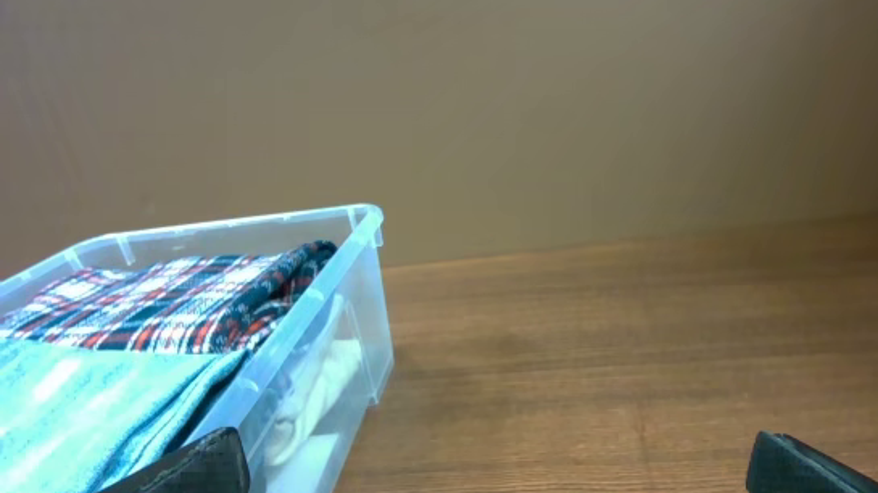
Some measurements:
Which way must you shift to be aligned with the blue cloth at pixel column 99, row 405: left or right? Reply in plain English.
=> The side of the gripper that the blue cloth at pixel column 99, row 405 is on is the left.
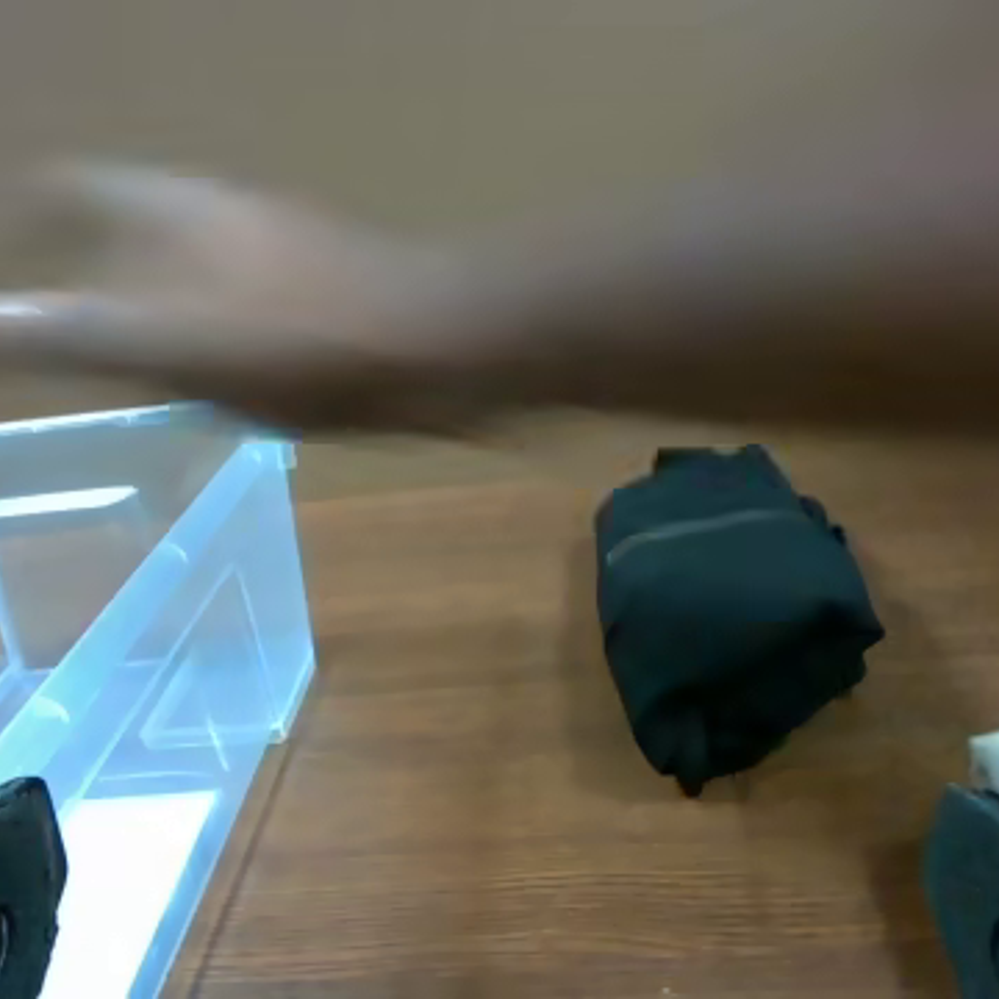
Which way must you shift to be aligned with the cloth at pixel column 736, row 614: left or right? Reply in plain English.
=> The side of the gripper that the cloth at pixel column 736, row 614 is on is the right.
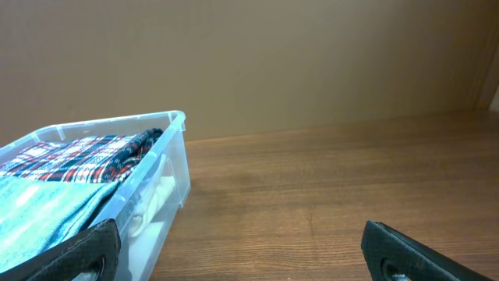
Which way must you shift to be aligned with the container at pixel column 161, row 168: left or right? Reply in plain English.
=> The side of the gripper that the container at pixel column 161, row 168 is on is the left.
